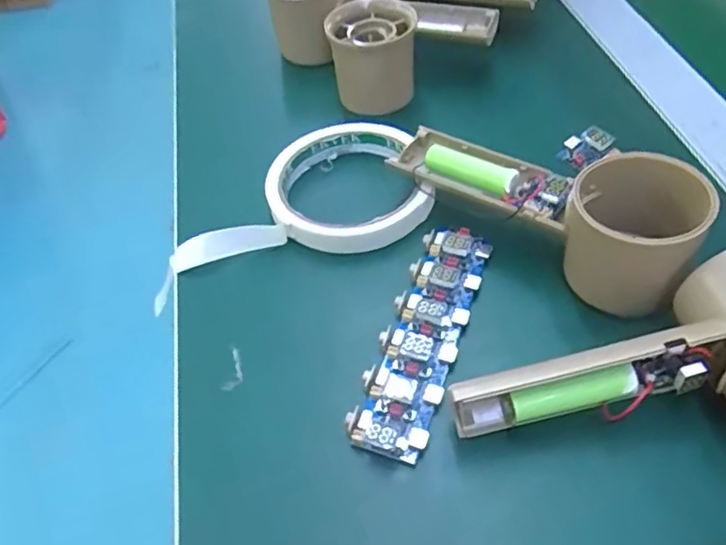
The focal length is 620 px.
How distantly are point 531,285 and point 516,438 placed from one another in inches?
3.45

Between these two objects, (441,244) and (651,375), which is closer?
(651,375)

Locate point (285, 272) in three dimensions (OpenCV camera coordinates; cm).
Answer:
(-4.2, 0.0, 33.3)

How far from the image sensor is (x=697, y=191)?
26.1 centimetres

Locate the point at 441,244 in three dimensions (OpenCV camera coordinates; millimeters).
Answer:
(40, -14, 315)

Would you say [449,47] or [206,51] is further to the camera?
[206,51]

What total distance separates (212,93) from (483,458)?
1.087 metres

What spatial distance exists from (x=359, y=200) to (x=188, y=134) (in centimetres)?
87.3

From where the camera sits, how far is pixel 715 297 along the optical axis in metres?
0.244

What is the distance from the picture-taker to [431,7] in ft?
1.376

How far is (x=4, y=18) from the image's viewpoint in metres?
1.778

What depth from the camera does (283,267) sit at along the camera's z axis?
1.097 ft

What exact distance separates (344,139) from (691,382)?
22.8cm

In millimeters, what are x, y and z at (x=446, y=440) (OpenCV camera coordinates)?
(35, 71, 261)

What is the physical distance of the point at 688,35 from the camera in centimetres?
145.5

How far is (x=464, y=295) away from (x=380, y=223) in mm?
58

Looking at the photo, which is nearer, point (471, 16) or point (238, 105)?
point (471, 16)

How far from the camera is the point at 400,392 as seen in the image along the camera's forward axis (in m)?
0.271

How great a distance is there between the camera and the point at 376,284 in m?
0.314

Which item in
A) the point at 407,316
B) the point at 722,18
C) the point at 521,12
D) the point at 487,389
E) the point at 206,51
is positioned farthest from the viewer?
the point at 722,18

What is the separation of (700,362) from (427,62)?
10.69 inches

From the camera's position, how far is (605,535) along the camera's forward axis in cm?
24.6

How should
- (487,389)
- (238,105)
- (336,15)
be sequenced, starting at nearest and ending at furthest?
(487,389) < (336,15) < (238,105)
